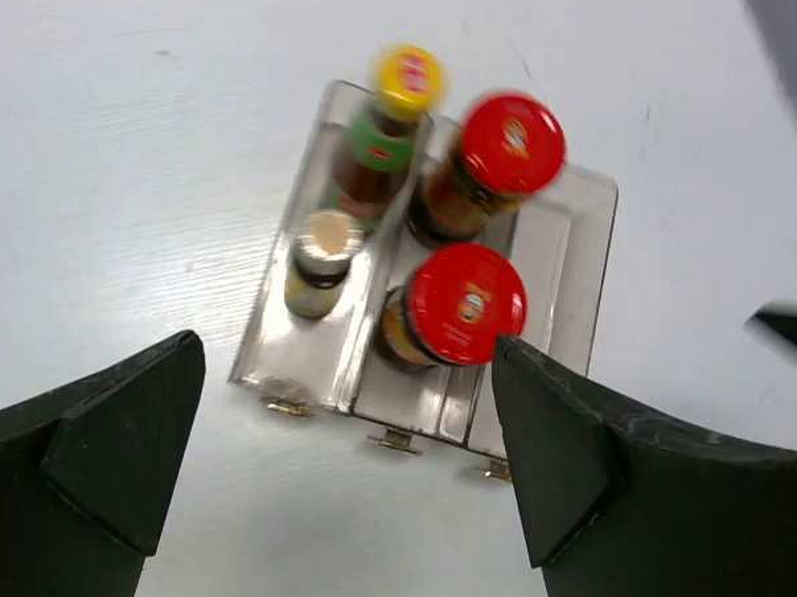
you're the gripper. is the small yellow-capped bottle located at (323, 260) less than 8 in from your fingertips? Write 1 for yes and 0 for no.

1

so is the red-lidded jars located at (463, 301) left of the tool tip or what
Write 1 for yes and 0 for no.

0

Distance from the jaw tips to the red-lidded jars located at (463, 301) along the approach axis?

3.5 in

